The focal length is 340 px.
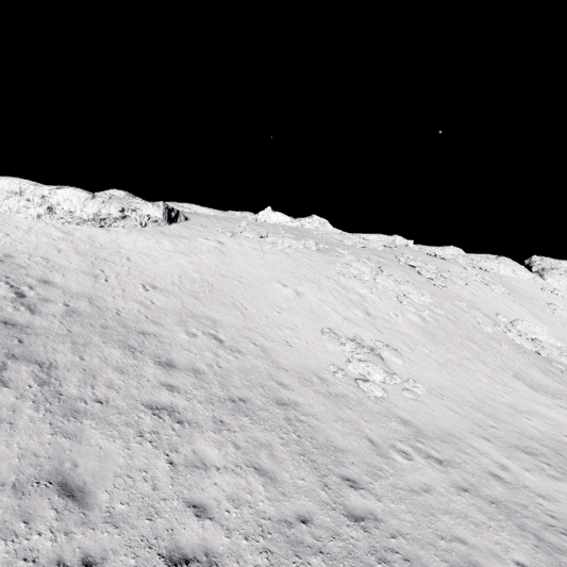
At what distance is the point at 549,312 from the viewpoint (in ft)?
132

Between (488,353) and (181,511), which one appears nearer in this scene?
(181,511)

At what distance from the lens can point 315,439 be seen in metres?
10.5

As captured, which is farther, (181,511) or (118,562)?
(181,511)

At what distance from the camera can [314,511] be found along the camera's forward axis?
804cm

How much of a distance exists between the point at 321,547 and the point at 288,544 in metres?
0.71

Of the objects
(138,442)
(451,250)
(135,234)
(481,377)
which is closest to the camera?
(138,442)

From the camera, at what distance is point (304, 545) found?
7172mm

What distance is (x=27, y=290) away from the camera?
44.4 ft

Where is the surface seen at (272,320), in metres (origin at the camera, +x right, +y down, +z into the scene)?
(-0.54, 1.90, 17.78)

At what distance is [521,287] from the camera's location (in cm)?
4789

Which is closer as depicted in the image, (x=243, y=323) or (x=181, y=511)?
(x=181, y=511)

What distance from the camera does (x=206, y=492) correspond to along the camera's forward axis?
7667mm

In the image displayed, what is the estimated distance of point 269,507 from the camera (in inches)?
306

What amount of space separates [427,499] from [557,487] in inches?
232

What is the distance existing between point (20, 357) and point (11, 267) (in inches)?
298

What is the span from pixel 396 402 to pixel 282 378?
4.89 m

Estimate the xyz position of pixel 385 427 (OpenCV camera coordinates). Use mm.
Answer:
(3613, 5042, 12250)

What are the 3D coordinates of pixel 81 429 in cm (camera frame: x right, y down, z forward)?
(-466, 334, 811)

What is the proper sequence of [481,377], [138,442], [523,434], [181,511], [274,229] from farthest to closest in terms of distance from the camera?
1. [274,229]
2. [481,377]
3. [523,434]
4. [138,442]
5. [181,511]

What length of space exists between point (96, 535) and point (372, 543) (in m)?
5.55

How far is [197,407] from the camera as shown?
33.6 feet

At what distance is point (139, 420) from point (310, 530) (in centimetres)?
484
